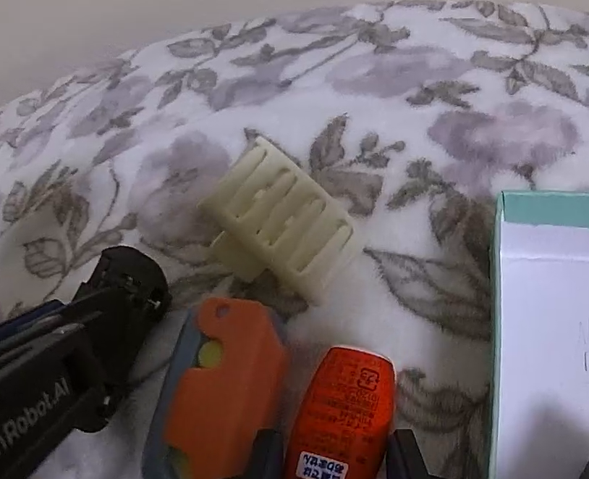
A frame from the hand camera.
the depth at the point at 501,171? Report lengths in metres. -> 0.174 metres
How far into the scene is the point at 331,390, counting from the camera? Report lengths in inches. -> 4.6 inches
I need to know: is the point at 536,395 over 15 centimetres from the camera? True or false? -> False
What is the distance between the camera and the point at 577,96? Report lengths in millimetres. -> 191 millimetres
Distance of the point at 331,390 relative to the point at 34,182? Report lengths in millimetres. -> 280 millimetres
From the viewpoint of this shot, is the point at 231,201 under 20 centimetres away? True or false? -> True
